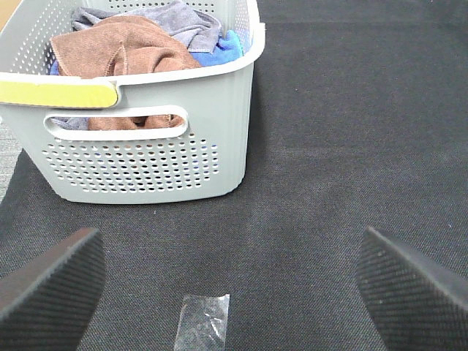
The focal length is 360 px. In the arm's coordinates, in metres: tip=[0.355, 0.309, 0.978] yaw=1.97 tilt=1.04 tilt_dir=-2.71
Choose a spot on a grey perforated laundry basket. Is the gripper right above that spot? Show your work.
Grey perforated laundry basket: at (183, 81)
Spot straight below the gripper: below the picture
Gap right in the picture ≈ -0.041 m
Gap up in the picture ≈ 0.175 m
Picture right, in the arm's axes = (cos(yaw), sin(yaw)) = (cos(1.97), sin(1.97)) = (-0.389, 0.921)
Picture up, in the arm's axes = (-sin(yaw), cos(yaw)) = (-0.921, -0.389)
Move = gap right · picture right + gap up · picture up = -0.041 · (-0.389, 0.921) + 0.175 · (-0.921, -0.389) = (-0.145, -0.106) m
Target = tip + move = (0.355, 0.309) + (-0.145, -0.106) = (0.210, 0.203) m
Length of the move = √((-0.145)² + (-0.106)²) = 0.180 m
Lined up (within 0.02 m)? 0.180 ≥ 0.02, so no
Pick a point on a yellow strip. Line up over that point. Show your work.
Yellow strip: at (58, 93)
Spot straight below the gripper: below the picture
Gap right in the picture ≈ -0.135 m
Gap up in the picture ≈ 0.162 m
Picture right, in the arm's axes = (cos(yaw), sin(yaw)) = (cos(1.97), sin(1.97)) = (-0.389, 0.921)
Picture up, in the arm's axes = (-sin(yaw), cos(yaw)) = (-0.921, -0.389)
Move = gap right · picture right + gap up · picture up = -0.135 · (-0.389, 0.921) + 0.162 · (-0.921, -0.389) = (-0.097, -0.187) m
Target = tip + move = (0.355, 0.309) + (-0.097, -0.187) = (0.258, 0.122) m
Length of the move = √((-0.097)² + (-0.187)²) = 0.211 m
Lined up before moving (within 0.02 m)? 0.211 ≥ 0.02, so no
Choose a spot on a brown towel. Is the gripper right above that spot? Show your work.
Brown towel: at (125, 55)
Spot straight below the gripper: below the picture
Gap right in the picture ≈ -0.117 m
Gap up in the picture ≈ 0.274 m
Picture right, in the arm's axes = (cos(yaw), sin(yaw)) = (cos(1.97), sin(1.97)) = (-0.389, 0.921)
Picture up, in the arm's axes = (-sin(yaw), cos(yaw)) = (-0.921, -0.389)
Move = gap right · picture right + gap up · picture up = -0.117 · (-0.389, 0.921) + 0.274 · (-0.921, -0.389) = (-0.207, -0.214) m
Target = tip + move = (0.355, 0.309) + (-0.207, -0.214) = (0.148, 0.095) m
Length of the move = √((-0.207)² + (-0.214)²) = 0.298 m
Lined up (within 0.02 m)? 0.298 ≥ 0.02, so no
